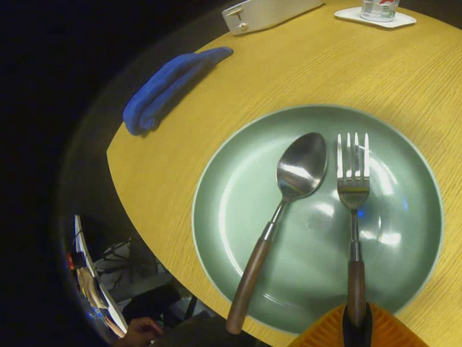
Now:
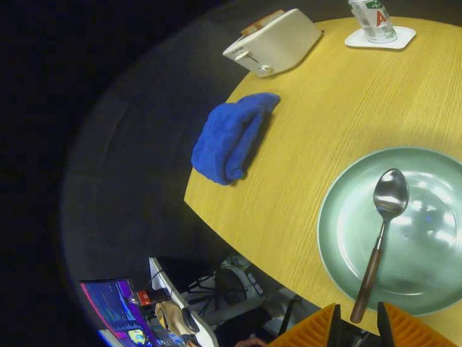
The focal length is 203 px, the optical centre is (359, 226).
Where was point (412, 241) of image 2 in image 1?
[322, 235]
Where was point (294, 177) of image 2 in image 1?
[199, 133]
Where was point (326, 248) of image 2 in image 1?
[202, 225]
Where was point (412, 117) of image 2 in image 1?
[363, 84]
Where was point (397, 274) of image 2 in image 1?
[291, 278]
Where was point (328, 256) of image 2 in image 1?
[204, 237]
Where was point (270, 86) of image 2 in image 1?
[233, 42]
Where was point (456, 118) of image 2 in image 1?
[417, 97]
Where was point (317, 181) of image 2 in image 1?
[220, 140]
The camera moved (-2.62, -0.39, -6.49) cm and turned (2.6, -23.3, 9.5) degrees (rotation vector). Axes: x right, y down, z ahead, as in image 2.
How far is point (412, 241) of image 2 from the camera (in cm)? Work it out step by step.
In image 1: (322, 235)
Lens distortion: small
Corrected for the turn = (322, 235) rotated by (-2.6, 23.3, -9.5) degrees = (408, 244)
Parallax in x = 408 - 412 = -4 px, too small to triangulate
Estimated depth ~ 22.9 cm
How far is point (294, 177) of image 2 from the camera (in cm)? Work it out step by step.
In image 1: (199, 133)
Lens distortion: too large to triangulate
Estimated depth ~ 28.9 cm
